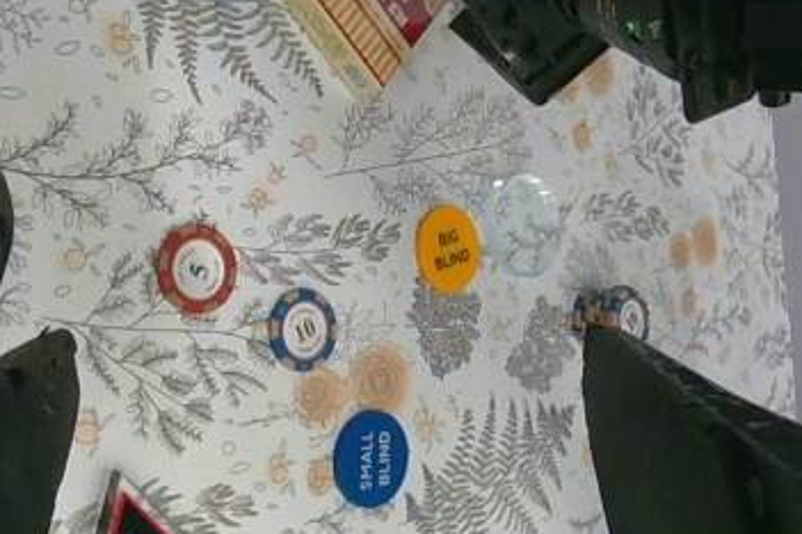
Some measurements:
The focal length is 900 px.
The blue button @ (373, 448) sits 31.8 cm from the gripper's fingertips.
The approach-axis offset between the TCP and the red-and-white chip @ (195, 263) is 16.4 cm.
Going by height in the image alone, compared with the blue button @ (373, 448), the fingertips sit higher.
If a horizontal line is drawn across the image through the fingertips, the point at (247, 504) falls below it.
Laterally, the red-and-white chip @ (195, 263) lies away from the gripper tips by 6.0 cm left.
